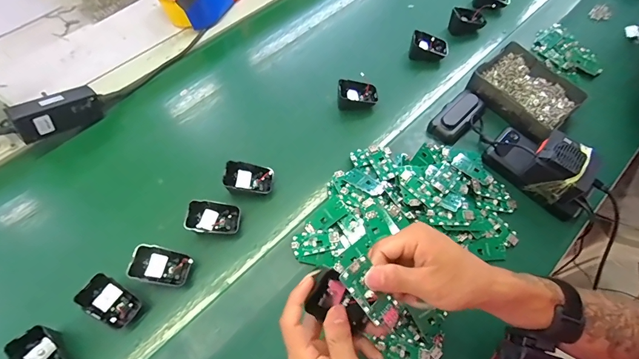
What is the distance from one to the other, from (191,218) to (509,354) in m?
0.408

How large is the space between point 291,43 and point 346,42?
109mm

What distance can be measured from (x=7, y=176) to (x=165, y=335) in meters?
0.416

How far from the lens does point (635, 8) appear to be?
718 mm

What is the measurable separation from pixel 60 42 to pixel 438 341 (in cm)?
84.3

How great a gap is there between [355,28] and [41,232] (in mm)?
652

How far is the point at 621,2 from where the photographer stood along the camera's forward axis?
0.734m

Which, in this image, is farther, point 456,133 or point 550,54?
point 550,54

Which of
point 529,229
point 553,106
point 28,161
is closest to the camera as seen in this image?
point 529,229

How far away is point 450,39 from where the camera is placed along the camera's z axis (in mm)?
694

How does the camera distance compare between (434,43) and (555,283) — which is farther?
(434,43)

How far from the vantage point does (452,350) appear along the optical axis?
473mm

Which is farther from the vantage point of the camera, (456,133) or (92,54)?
(92,54)

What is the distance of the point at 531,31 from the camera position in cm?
74.3

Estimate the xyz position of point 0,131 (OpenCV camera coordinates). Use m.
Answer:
(-0.448, -0.068, 0.519)

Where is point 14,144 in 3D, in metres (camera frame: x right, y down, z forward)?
(-0.486, -0.056, 0.588)

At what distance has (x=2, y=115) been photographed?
0.533m

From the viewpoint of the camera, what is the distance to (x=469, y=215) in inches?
19.19

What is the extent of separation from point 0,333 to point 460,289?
1.918 feet

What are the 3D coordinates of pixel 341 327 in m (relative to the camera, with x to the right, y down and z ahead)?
(0.020, 0.129, 0.304)

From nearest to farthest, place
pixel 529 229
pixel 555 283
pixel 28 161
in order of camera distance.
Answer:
1. pixel 555 283
2. pixel 529 229
3. pixel 28 161

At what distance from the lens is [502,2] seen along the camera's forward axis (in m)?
0.709

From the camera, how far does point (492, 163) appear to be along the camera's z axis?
0.541 meters
